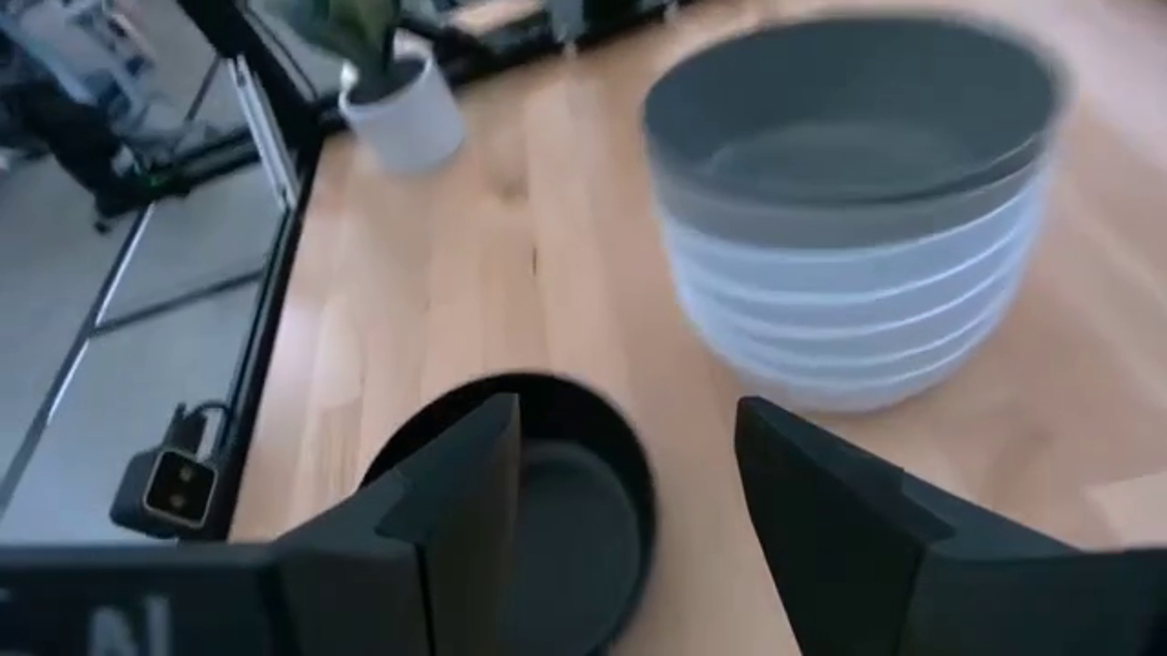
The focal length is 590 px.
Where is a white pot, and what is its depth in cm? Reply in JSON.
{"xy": [407, 126], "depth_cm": 54.0}
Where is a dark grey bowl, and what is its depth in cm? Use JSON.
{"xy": [836, 110], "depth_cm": 30.3}
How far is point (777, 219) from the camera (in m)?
0.23
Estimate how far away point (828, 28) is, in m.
0.28
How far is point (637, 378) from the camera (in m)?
0.37
